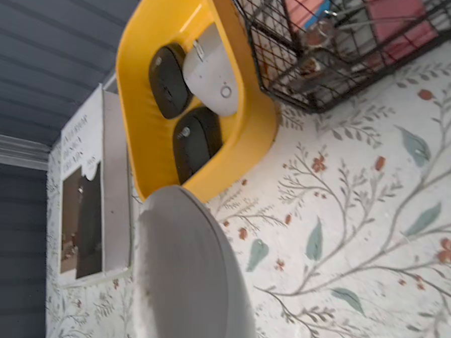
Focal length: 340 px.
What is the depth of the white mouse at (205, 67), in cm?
35.3
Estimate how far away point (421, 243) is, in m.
0.221
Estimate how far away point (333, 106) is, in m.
0.278
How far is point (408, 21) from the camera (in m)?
0.227
